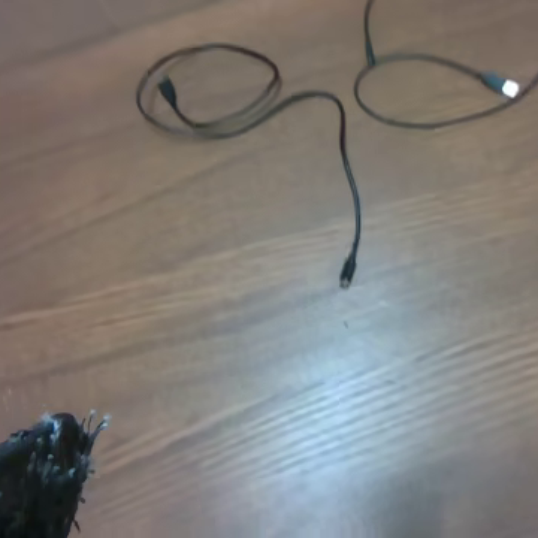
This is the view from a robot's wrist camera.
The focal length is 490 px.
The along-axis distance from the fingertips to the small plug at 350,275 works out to 15.1 inches.
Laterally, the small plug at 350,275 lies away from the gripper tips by 0.5 inches right.
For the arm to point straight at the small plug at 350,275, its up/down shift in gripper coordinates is 5.8 inches down.
